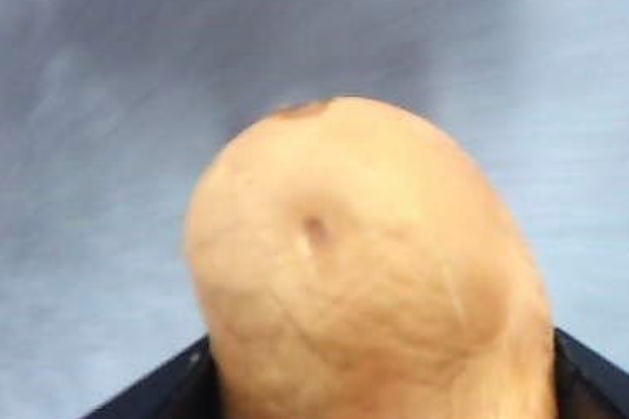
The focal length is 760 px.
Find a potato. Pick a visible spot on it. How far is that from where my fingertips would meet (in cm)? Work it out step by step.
Where the fingertips would meet: pixel (384, 355), depth ≈ 13.3 cm
Potato: pixel (369, 292), depth ≈ 11.0 cm
Forward = object depth − fingertip depth = 11.0 − 13.3 = -2.3 cm
Right of the fingertips ≈ -0.2 cm
Down from the fingertips ≈ -1.4 cm
Distance = √(forward² + right² + down²) = √((-2.3)² + (-0.2)² + (-1.4)²) = 2.7 cm
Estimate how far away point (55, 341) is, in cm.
19.0
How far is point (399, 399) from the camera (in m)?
0.112
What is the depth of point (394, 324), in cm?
11.0
